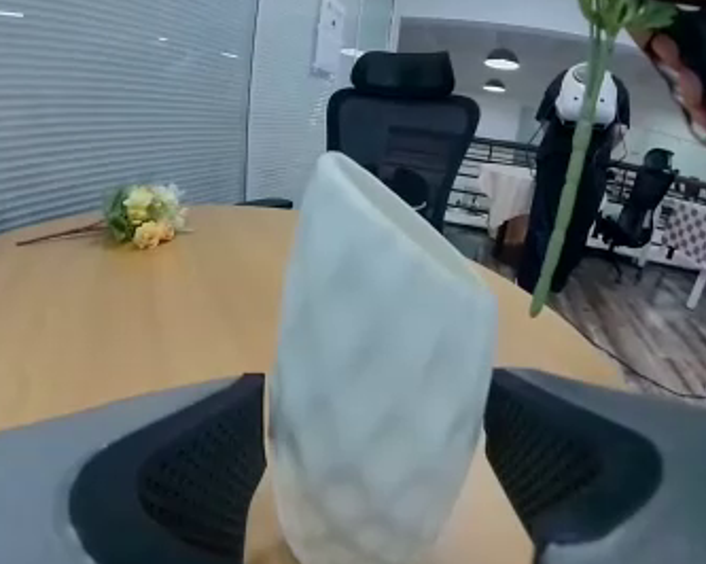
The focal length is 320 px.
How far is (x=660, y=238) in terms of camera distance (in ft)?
8.350

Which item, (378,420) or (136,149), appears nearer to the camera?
(378,420)

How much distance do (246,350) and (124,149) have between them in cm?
83.7

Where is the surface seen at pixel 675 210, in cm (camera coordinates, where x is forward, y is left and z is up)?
(234.9, -335.4, 59.1)

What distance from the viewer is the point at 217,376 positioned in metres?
0.277

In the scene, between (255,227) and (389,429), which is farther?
(255,227)

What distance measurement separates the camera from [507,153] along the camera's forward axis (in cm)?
310.5

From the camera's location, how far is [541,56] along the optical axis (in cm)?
284.1

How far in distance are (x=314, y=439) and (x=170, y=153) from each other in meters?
1.117

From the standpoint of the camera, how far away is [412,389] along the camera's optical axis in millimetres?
75

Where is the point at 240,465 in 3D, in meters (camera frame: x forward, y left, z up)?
(0.080, 0.030, -0.049)

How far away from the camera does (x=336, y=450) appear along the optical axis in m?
0.083

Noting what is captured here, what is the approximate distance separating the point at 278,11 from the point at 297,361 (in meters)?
1.592

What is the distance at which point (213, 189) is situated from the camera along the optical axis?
3.806 ft

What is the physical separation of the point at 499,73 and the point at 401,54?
3329 mm

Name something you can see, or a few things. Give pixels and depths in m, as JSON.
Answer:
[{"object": "vase", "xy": [376, 365], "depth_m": 0.075}]

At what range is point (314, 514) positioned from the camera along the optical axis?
0.302 feet

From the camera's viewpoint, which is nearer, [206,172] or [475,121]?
[475,121]
